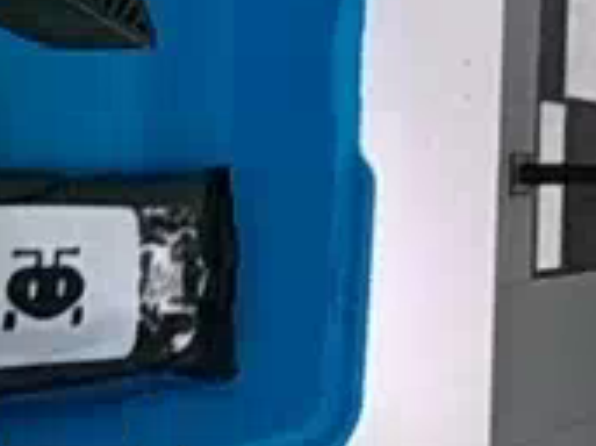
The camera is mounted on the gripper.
1. Hey, which is nearer the camera, the surface at [196, 92] or the surface at [57, 440]?
surface at [57, 440]
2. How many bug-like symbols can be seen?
There is one bug-like symbol.
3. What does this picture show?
A black packet with a white label and a bug-like symbol lies in a blue tray on a white surface, with a dark ridged object at the top left.
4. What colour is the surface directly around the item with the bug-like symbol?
It is blue.
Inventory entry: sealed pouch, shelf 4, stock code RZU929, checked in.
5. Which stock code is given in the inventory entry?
The stock code is RZU929.
